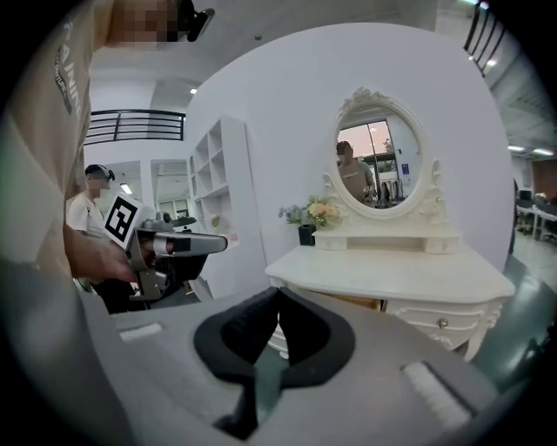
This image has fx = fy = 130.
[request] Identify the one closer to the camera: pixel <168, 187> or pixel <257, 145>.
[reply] Pixel <257, 145>
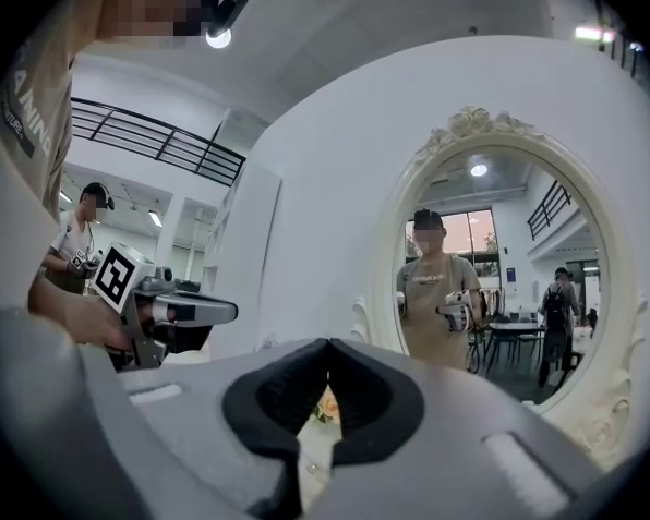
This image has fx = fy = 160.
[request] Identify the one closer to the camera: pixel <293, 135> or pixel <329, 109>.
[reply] Pixel <329, 109>
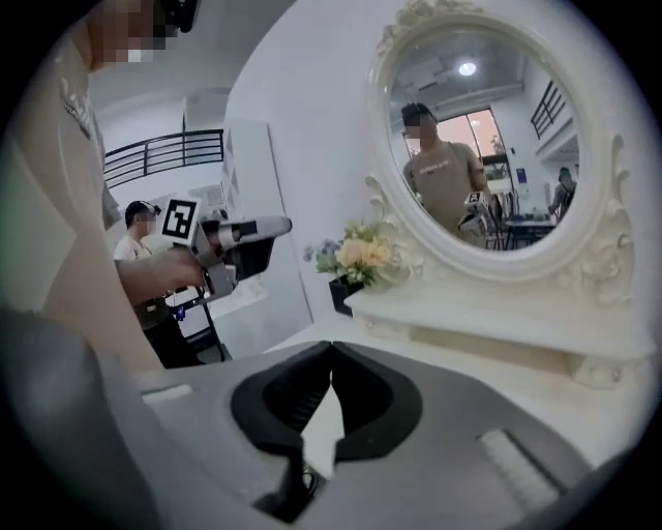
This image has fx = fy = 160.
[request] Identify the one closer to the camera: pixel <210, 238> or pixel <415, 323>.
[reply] Pixel <210, 238>
